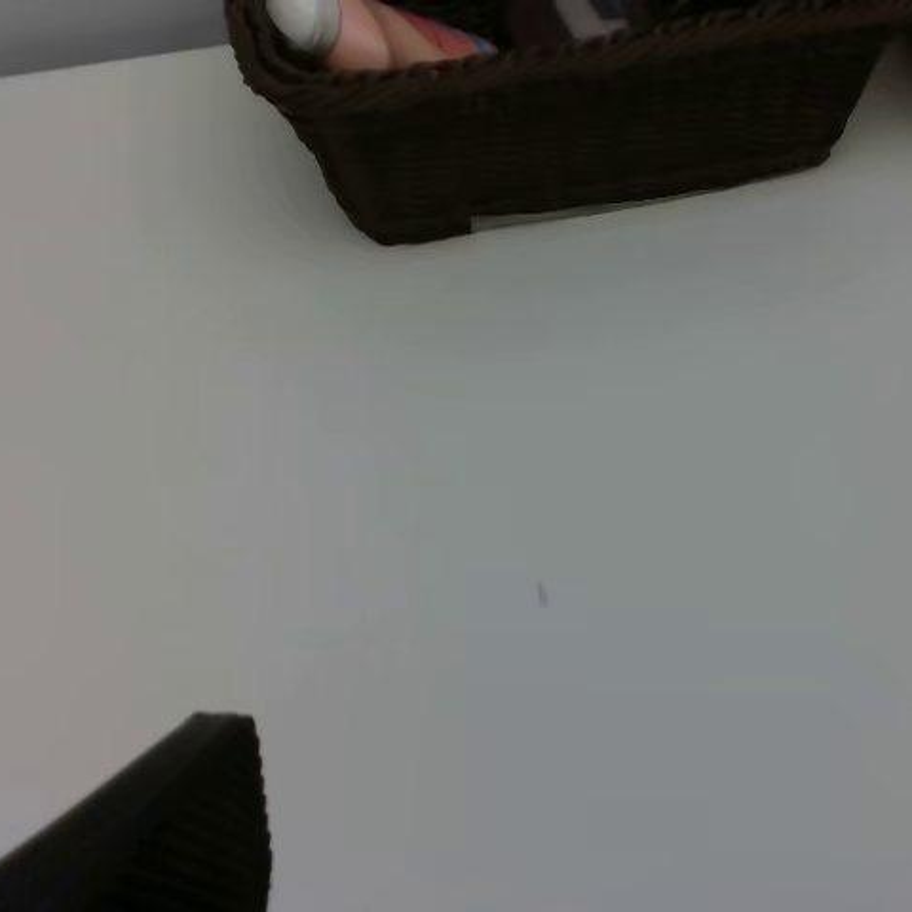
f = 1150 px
Shift the hand to face the dark basket at (588, 124): how much over and up or down, in cm?
0.5 left and 1.5 up

In the direction the gripper is pointing, how far off is the dark basket at (588, 124), in cm? Just the number.
40.7

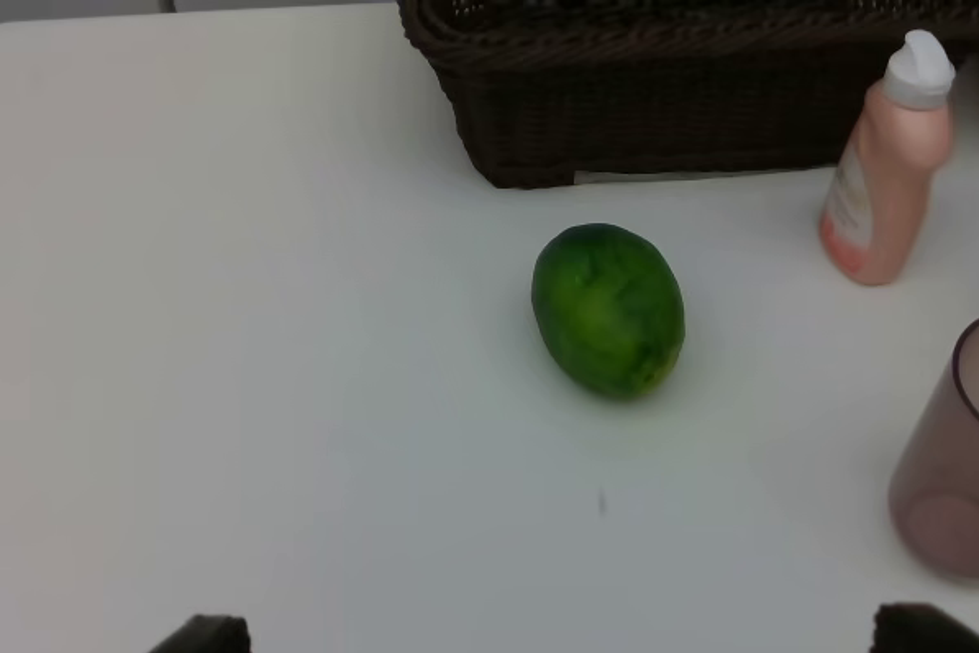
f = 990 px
Shift the hand to face the dark brown basket at (704, 99): how much over and up or down, in cm?
8.3 right and 1.9 up

In the direction the gripper is pointing, how far off is the pink white-capped bottle at (884, 173), in cm? Just the number.
34.3

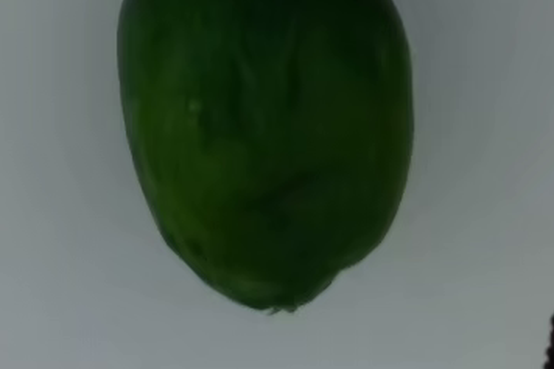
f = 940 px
Shift the hand to face the fruit at (265, 98): how much over and up or down, in cm?
0.5 right and 1.5 up

In the direction the gripper is pointing, how far off is the fruit at (265, 98), in cm? Just the number.
4.6

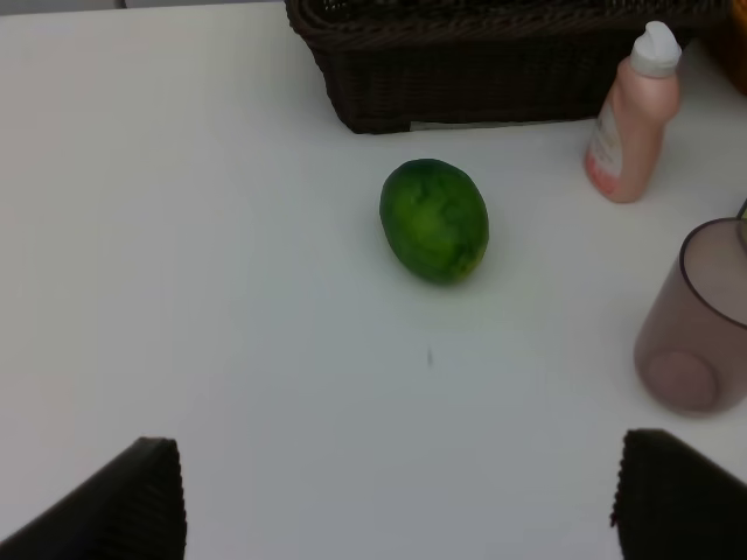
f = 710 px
In the direction the gripper is pointing, how far off is the green fruit at (433, 222), in cm? Just the number.
29.9

